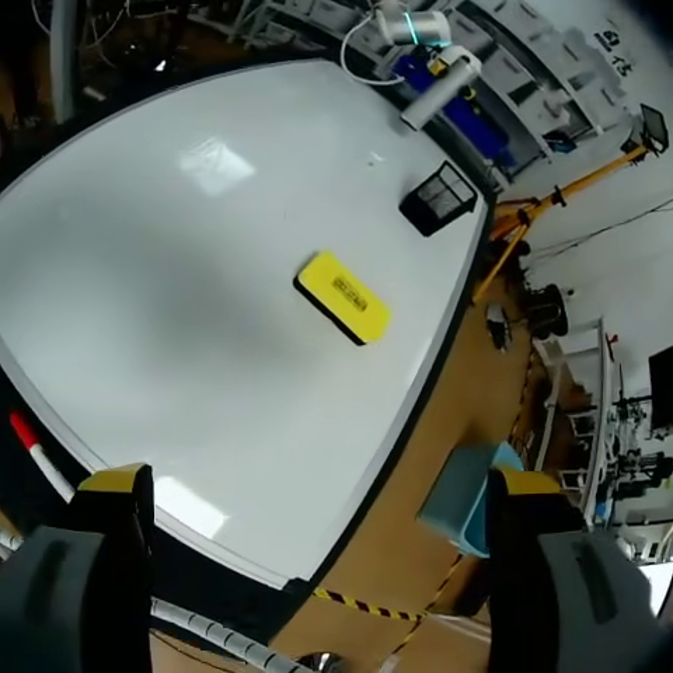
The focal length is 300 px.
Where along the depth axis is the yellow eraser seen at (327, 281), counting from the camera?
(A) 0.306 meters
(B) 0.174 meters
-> (A) 0.306 meters
